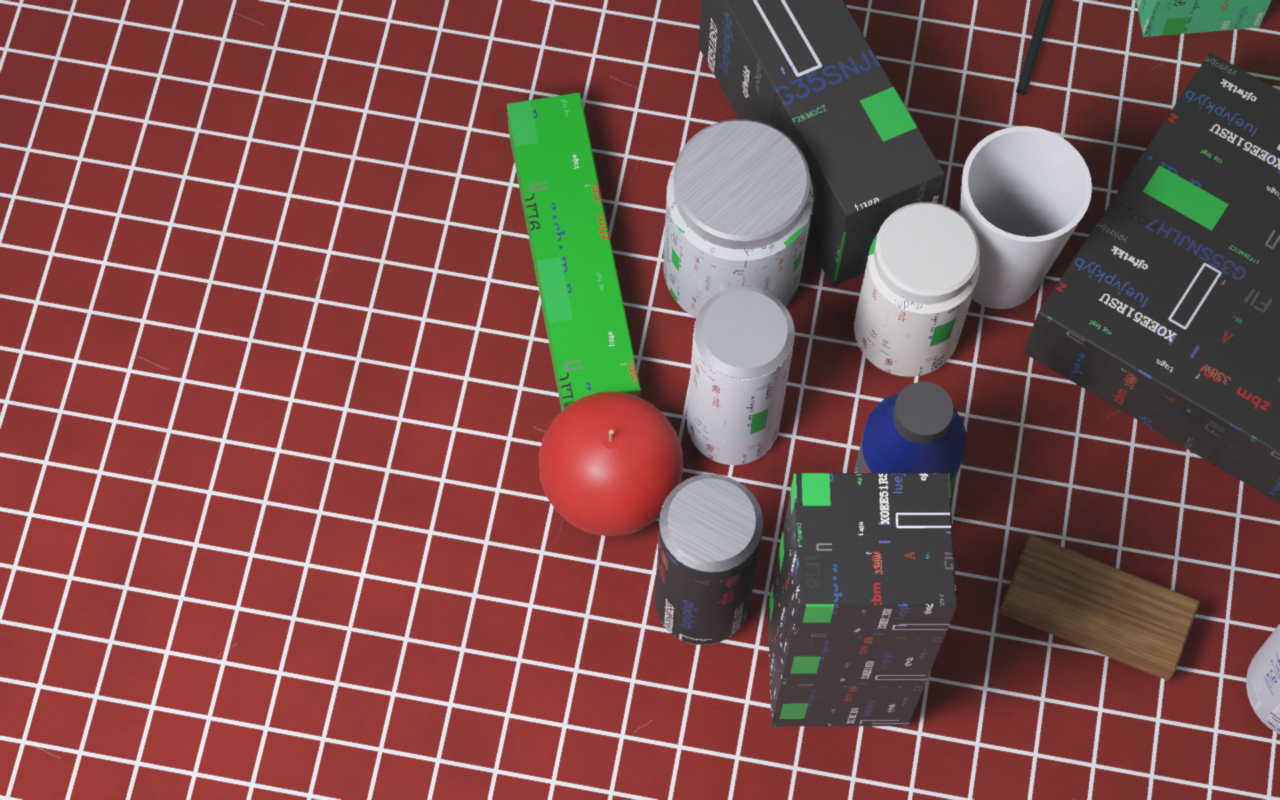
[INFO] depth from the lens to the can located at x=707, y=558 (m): 1.32
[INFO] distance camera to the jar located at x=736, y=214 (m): 1.41
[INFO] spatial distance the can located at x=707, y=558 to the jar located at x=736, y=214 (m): 0.20
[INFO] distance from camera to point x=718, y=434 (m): 1.44
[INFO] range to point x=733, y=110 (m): 1.57
